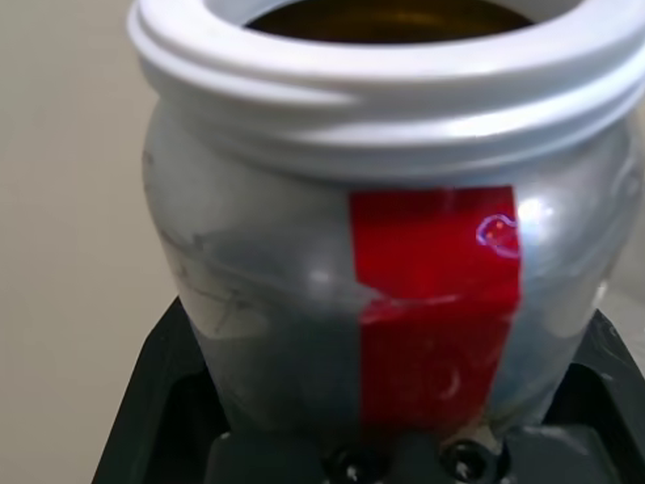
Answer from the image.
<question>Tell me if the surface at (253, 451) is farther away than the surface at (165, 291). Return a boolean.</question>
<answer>False</answer>
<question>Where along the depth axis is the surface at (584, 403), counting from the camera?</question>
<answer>About 3.2 inches.</answer>
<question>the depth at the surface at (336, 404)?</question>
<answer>About 2.7 inches.</answer>
